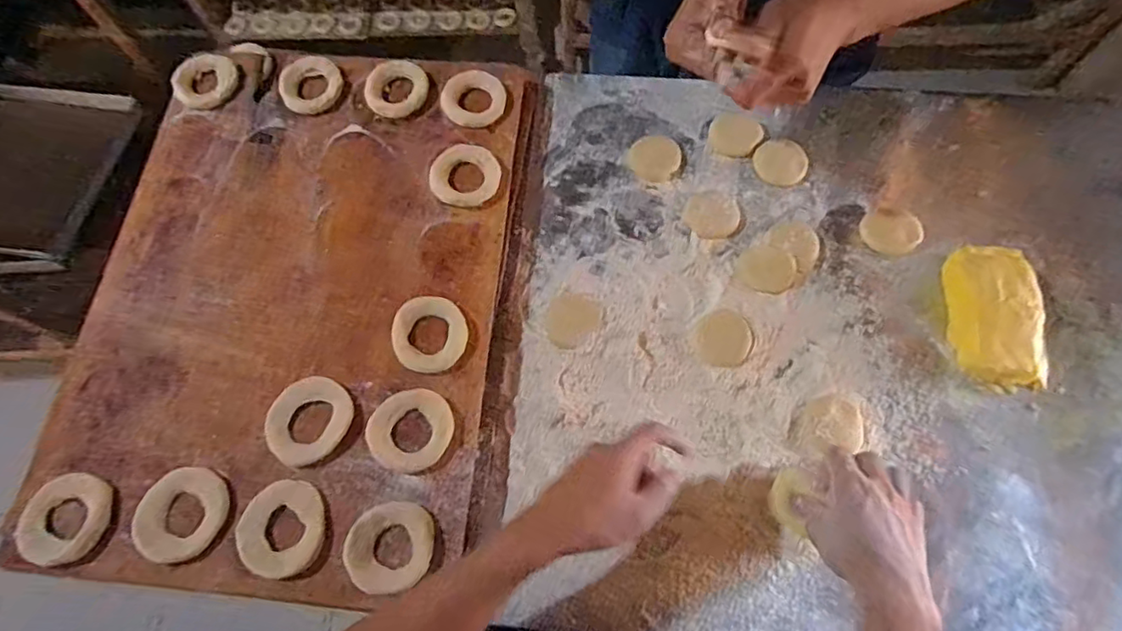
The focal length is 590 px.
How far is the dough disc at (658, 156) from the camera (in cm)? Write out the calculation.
Edge pixels: (626, 159), (682, 159)
Actual size ~ 6.8 cm
Apparent size = 682 - 626 = 56 px
Depth = focal length * actual size / apparent size = 590 * 6.8 / 56 = 71.6 cm
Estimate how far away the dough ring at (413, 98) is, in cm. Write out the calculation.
Edge pixels: (363, 89), (429, 89)
Actual size ~ 7.7 cm
Apparent size = 429 - 363 = 66 px
Depth = focal length * actual size / apparent size = 590 * 7.7 / 66 = 68.8 cm
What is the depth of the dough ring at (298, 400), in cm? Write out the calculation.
Edge pixels: (308, 377), (308, 466)
Actual size ~ 8.6 cm
Apparent size = 466 - 377 = 89 px
Depth = focal length * actual size / apparent size = 590 * 8.6 / 89 = 57.0 cm
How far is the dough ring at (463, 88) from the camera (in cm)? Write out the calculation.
Edge pixels: (439, 98), (507, 98)
Actual size ~ 8.0 cm
Apparent size = 507 - 439 = 68 px
Depth = focal length * actual size / apparent size = 590 * 8.0 / 68 = 69.4 cm
